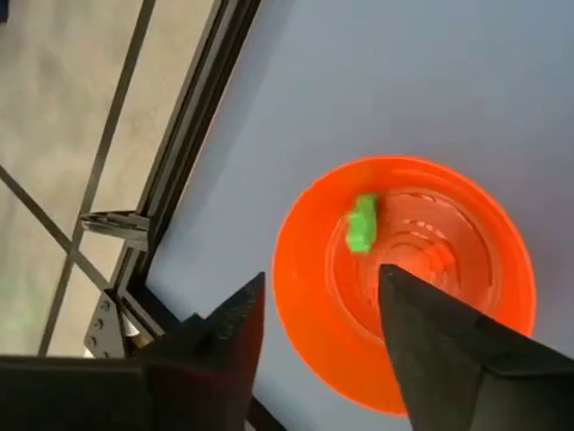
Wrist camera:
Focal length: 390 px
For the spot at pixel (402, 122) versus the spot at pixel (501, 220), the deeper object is the spot at pixel (402, 122).
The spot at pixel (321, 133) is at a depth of 23.8 cm.
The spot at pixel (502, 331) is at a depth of 6.9 cm.
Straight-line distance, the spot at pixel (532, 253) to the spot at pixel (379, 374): 9.7 cm.
